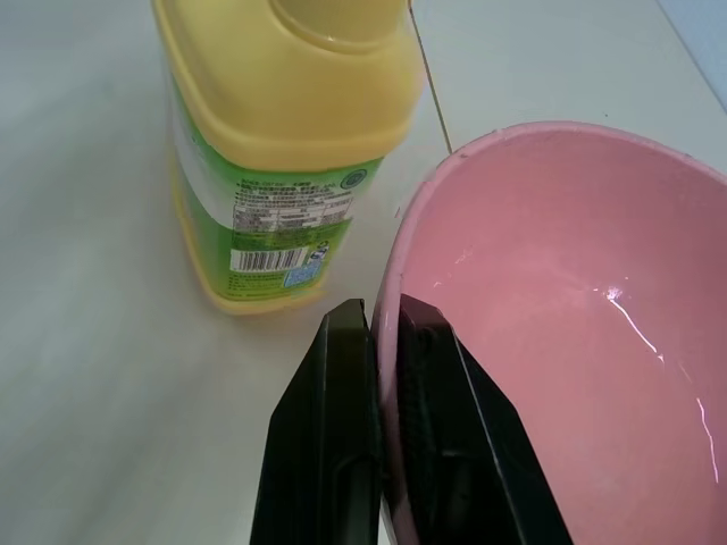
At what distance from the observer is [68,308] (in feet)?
0.667

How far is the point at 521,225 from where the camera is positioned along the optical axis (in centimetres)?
13.8

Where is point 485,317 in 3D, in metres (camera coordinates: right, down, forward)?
(0.040, 0.014, 0.140)

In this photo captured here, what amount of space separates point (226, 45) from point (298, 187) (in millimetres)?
36

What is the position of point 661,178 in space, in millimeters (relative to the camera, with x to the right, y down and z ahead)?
(90, -27, 131)

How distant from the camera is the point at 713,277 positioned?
142mm

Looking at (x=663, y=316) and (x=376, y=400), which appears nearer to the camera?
(x=376, y=400)

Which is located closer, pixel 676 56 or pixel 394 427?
pixel 394 427

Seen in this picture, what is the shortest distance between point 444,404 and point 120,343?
7.25 inches

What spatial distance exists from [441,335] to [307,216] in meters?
0.070

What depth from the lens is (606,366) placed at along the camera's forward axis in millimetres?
147

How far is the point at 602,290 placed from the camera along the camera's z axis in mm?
153

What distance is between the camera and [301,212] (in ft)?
0.423

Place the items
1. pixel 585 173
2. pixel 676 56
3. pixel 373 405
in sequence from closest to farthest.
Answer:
pixel 373 405
pixel 585 173
pixel 676 56

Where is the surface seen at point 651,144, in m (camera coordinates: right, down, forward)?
(0.082, -0.036, 0.124)

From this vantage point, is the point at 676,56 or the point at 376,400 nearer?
the point at 376,400

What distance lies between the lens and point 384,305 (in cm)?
7.9

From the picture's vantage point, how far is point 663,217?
0.455ft

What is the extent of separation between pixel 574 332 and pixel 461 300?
43mm

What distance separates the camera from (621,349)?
0.150 metres

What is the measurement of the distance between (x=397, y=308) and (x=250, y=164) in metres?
0.051

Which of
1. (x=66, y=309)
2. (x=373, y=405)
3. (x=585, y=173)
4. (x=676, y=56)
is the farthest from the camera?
(x=676, y=56)

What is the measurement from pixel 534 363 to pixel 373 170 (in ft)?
0.260
